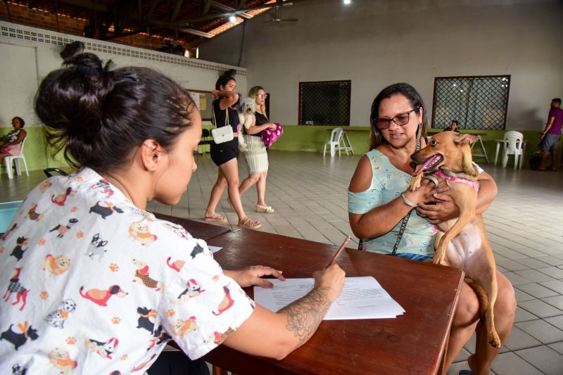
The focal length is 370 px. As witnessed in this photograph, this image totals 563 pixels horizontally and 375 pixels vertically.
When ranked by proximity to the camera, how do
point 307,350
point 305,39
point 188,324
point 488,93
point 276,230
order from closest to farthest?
point 188,324 < point 307,350 < point 276,230 < point 488,93 < point 305,39

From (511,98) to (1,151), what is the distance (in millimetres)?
12158

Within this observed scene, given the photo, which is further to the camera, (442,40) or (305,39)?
(305,39)

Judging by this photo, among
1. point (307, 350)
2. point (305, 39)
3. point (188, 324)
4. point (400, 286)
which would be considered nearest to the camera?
point (188, 324)

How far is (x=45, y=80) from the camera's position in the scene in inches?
31.6

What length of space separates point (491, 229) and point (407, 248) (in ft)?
10.2

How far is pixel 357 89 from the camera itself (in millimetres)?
11883

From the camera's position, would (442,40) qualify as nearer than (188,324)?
No

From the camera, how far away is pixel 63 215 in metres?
0.74

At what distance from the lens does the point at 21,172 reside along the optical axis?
7984mm

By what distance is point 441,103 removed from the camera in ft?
35.3

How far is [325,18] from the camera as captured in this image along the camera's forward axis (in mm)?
12266

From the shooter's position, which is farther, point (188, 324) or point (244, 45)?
point (244, 45)

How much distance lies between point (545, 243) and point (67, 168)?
925 centimetres

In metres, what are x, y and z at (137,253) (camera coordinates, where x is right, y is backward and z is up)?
(-0.27, -0.69, -0.13)

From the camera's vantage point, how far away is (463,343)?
1.58m

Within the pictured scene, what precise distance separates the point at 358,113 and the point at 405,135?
417 inches

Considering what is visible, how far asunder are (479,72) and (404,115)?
32.9ft

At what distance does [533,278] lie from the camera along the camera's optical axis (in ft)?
9.75

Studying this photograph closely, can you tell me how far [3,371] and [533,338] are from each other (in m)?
2.55

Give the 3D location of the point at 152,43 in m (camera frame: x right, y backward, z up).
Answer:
(-4.99, -14.13, 5.58)

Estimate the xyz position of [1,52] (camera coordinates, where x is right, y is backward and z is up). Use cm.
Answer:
(-582, -759, 280)

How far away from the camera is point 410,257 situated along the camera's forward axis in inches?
68.8
